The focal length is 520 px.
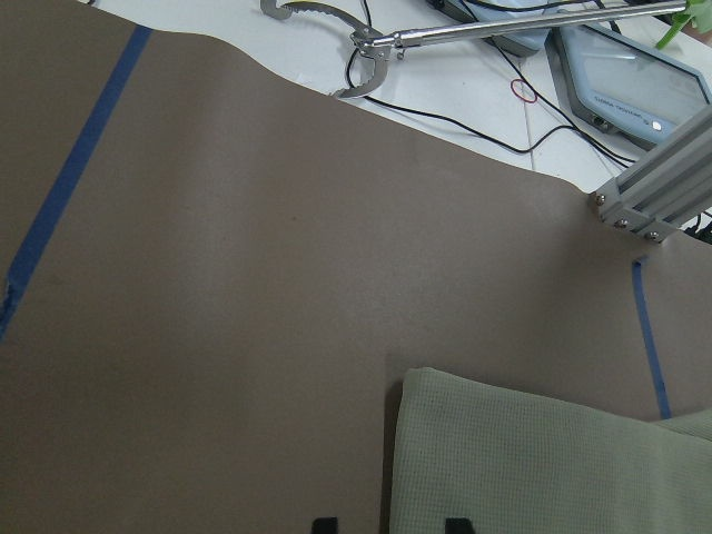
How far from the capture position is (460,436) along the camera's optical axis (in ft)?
0.93

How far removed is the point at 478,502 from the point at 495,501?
1.1 centimetres

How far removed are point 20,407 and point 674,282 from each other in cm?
46.0

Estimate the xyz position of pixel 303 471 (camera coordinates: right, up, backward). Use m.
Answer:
(-0.025, -0.095, -0.245)

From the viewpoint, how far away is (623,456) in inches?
12.56

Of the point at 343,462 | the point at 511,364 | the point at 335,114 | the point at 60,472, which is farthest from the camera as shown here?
the point at 335,114

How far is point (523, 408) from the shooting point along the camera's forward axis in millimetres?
303

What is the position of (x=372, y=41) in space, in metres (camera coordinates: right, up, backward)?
(0.017, 0.251, -0.569)

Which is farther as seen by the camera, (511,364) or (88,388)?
(511,364)

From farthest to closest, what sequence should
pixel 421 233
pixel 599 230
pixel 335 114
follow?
pixel 599 230 → pixel 335 114 → pixel 421 233

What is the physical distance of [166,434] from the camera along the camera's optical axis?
0.23 meters

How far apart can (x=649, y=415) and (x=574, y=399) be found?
6.4cm

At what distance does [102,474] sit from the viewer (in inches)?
8.42

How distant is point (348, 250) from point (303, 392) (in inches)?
3.69

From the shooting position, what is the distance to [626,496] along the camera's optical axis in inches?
12.14

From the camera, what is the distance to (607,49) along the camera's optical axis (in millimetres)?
791

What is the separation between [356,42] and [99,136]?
0.36 meters

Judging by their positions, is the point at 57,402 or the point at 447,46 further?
the point at 447,46

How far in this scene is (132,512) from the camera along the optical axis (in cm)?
21.2

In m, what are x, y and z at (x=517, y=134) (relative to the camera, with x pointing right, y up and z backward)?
(0.198, 0.167, -0.636)

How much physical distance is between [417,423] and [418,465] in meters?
0.02

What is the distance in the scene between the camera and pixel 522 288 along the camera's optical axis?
1.176 ft

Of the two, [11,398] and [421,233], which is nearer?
[11,398]
